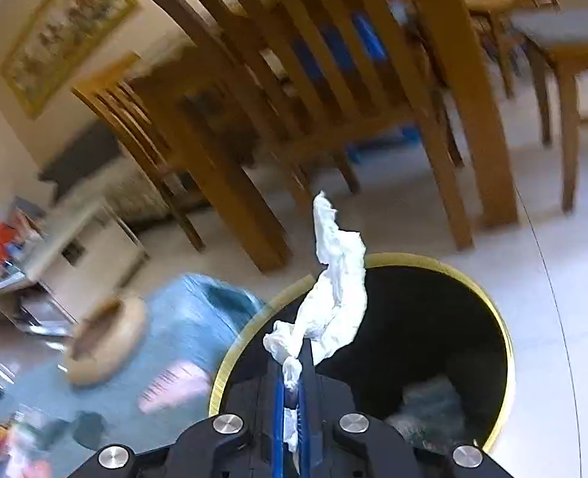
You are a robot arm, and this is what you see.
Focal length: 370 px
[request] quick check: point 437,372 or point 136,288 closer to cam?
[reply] point 437,372
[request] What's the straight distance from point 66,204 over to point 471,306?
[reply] 10.1 ft
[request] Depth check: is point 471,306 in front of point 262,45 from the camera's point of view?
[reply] yes
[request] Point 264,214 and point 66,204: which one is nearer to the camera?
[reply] point 264,214
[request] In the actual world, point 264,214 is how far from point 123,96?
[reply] 2.7 ft
